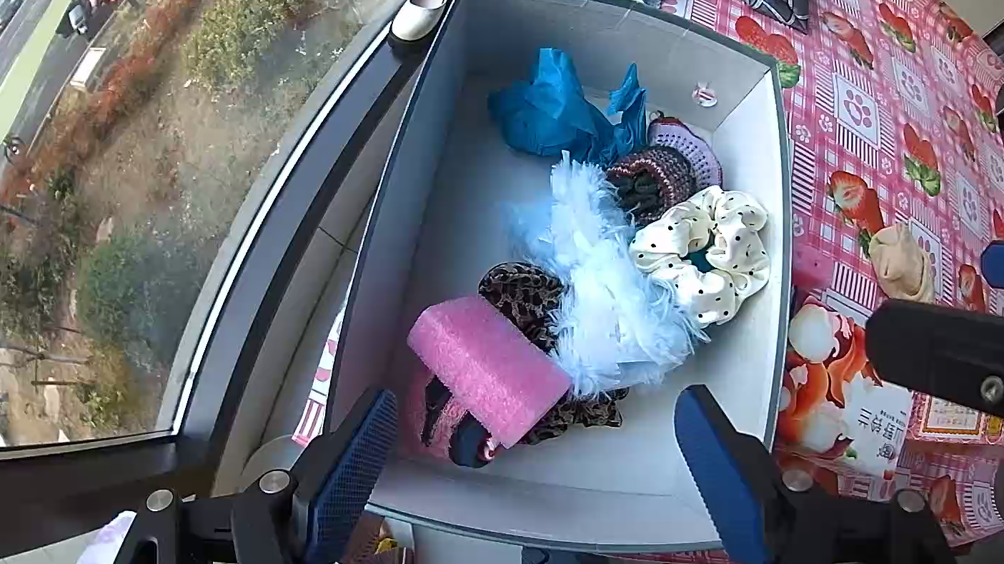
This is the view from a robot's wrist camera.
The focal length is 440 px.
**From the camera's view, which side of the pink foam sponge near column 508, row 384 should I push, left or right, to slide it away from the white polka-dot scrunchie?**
Right.

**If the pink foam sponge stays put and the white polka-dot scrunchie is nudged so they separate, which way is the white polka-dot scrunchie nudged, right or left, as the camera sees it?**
Right.

